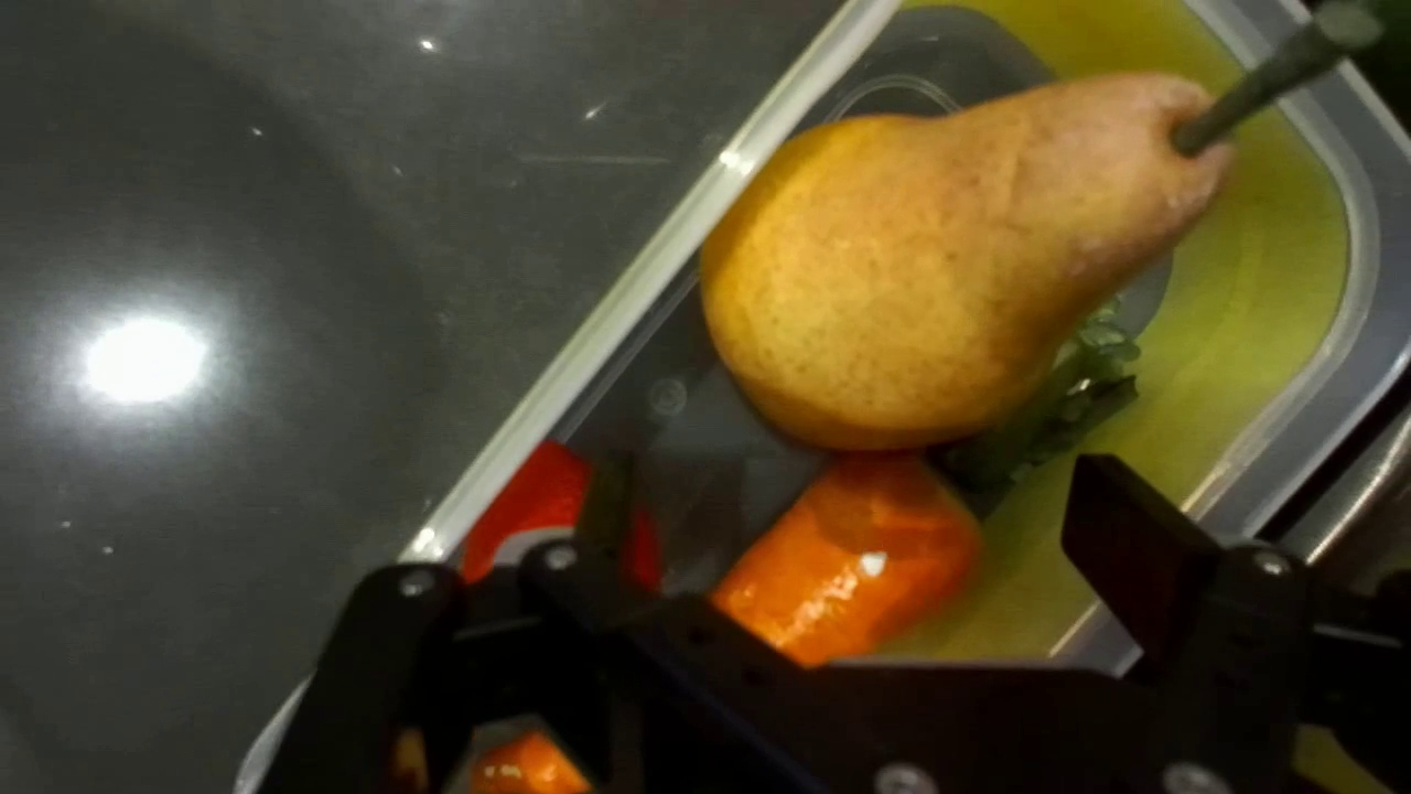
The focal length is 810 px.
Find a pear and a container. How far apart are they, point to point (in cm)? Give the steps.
Pear: at (923, 244), depth ≈ 11.5 cm
Container: at (1271, 323), depth ≈ 16.8 cm
Difference across the image ≈ 8.7 cm
Depth difference = 16.8 - 11.5 = 5.3 cm
Straight-line distance = sqrt(difference across the image^2 + depth difference^2) = sqrt(8.7^2 + 5.3^2) = 10.2 cm
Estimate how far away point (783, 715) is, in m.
0.078
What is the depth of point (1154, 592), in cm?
13.1
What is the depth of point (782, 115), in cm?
18.3
